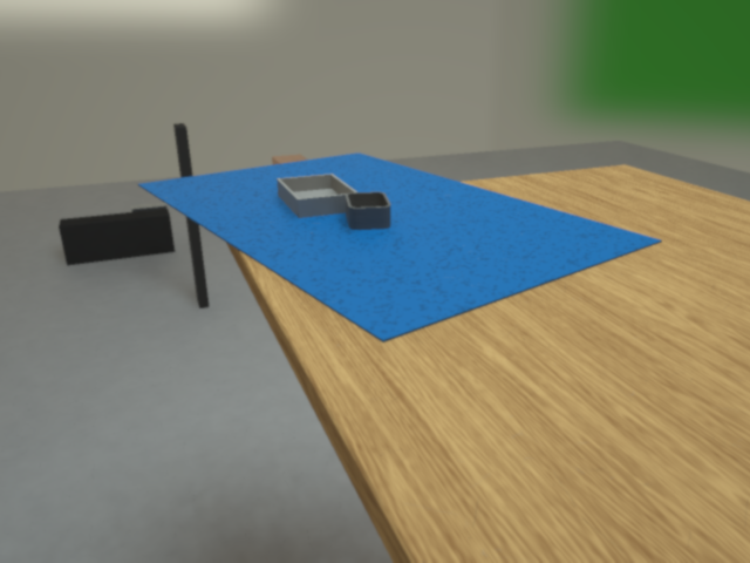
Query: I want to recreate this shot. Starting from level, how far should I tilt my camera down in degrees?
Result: 23
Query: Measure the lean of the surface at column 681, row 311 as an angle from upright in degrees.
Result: 90
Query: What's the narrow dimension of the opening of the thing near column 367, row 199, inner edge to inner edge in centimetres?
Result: 4.7
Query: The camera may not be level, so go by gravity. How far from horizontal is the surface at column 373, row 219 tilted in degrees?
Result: 90
